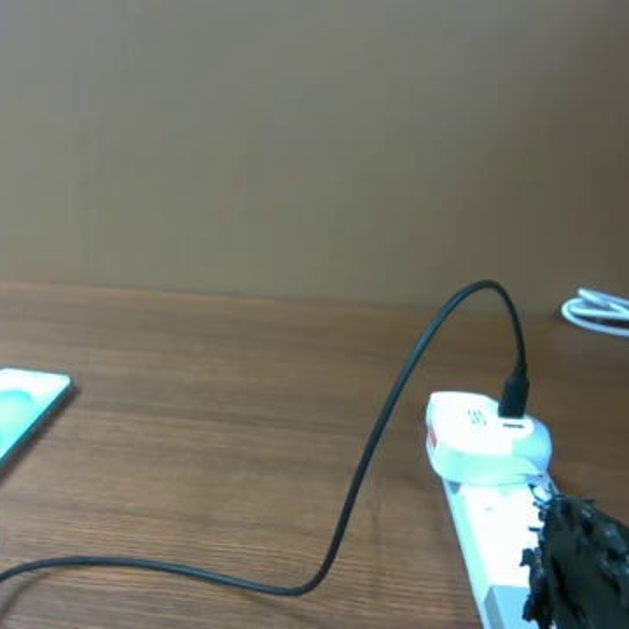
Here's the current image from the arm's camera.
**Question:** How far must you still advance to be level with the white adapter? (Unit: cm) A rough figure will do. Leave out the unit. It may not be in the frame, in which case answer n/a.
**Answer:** 20

